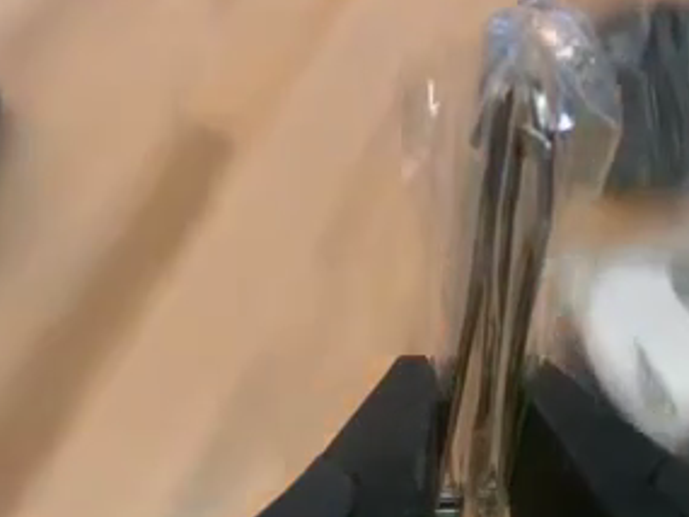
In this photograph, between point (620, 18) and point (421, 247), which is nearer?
point (421, 247)

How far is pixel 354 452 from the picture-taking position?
0.075 metres

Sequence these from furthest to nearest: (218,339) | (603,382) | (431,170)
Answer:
(431,170) → (218,339) → (603,382)

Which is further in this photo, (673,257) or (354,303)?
(354,303)

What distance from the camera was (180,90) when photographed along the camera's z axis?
34.3 centimetres

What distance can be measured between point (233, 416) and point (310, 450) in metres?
0.029

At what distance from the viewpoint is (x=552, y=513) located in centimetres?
7.9

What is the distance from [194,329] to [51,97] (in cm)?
13.1

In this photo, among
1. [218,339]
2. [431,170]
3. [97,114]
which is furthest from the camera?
[97,114]

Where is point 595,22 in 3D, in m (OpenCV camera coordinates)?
(0.116, -0.108, 0.350)

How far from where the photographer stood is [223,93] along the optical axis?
1.118ft

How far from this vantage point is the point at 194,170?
12.65 inches

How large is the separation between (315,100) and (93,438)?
16.1 centimetres

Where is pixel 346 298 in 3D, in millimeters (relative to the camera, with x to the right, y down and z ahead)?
(2, 15, 290)

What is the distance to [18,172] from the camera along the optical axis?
32.5cm

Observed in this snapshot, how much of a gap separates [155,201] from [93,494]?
0.113m

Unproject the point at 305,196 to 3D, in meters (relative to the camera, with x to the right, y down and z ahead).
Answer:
(-0.014, -0.024, 0.313)

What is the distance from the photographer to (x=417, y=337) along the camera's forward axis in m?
0.281

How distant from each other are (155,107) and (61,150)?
0.042 metres

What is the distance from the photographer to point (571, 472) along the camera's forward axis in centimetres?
7.3

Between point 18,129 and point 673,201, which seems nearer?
point 673,201

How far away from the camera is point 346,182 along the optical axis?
315 mm

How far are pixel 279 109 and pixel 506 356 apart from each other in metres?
0.265
